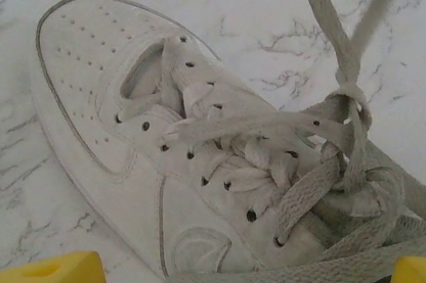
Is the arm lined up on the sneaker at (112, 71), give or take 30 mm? No
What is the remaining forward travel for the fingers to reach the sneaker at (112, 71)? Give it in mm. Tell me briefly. That'd be 94 mm.
